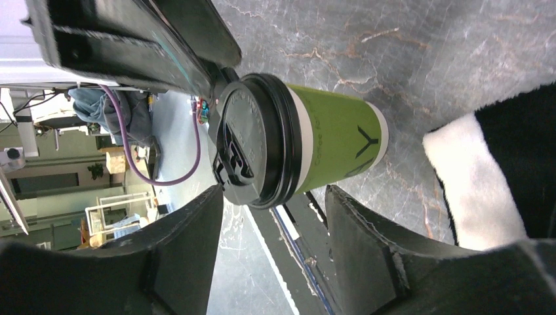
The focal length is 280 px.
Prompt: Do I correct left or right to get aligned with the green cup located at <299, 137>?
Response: right

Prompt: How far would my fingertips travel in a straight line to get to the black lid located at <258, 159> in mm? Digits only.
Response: 21

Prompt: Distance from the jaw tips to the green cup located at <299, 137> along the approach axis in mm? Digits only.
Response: 25

